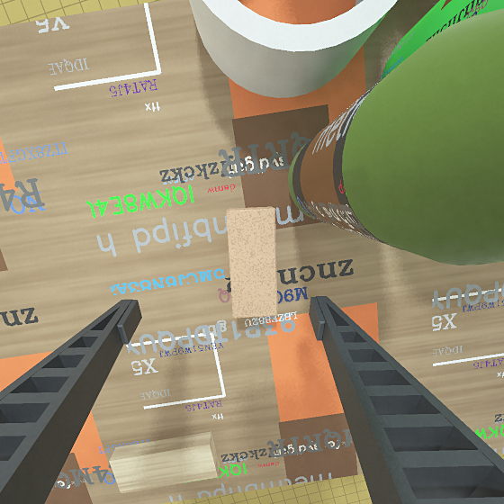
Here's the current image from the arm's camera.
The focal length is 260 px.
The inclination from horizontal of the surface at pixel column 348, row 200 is 89 deg.
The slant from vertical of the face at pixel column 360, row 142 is 0 deg.
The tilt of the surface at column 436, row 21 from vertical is 0 deg.
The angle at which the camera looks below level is 78 deg.
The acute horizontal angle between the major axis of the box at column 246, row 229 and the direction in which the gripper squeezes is 88 deg.
